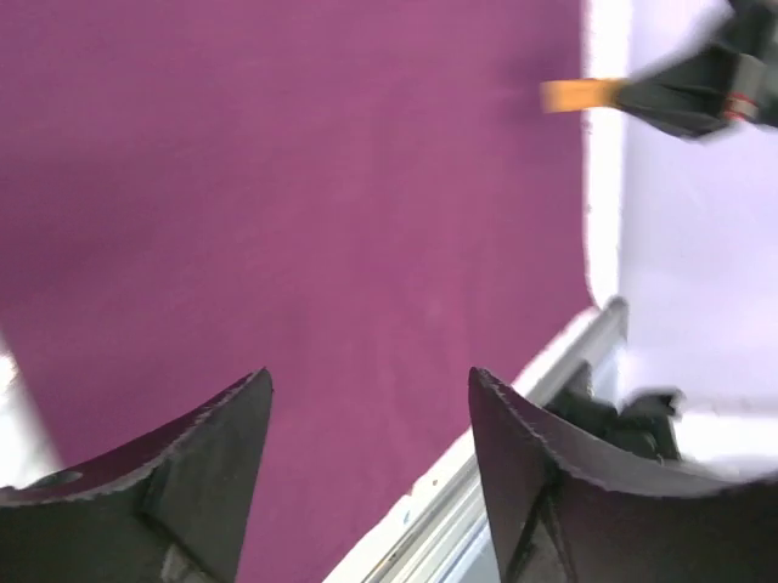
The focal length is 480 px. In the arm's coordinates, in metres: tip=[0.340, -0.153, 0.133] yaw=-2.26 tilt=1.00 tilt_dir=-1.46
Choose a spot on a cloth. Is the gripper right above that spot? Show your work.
Cloth: at (322, 193)
Where the gripper would land: (189, 312)
Gap right in the image ≈ 0.086 m
Gap up in the image ≈ 0.058 m
Image right, in the arm's axes = (cos(yaw), sin(yaw)) = (cos(-2.26), sin(-2.26)) = (-0.636, -0.772)
Image up, in the arm's axes = (-sin(yaw), cos(yaw)) = (0.772, -0.636)
Move = gap right × image right + gap up × image up = 0.086 × (-0.636, -0.772) + 0.058 × (0.772, -0.636) = (-0.010, -0.103) m
New position = tip + move = (0.340, -0.153) + (-0.010, -0.103) = (0.330, -0.256) m
Length of the move = √((-0.010)² + (-0.103)²) = 0.103 m
Lined up (within 0.02 m)? 0.103 ≥ 0.02, so no
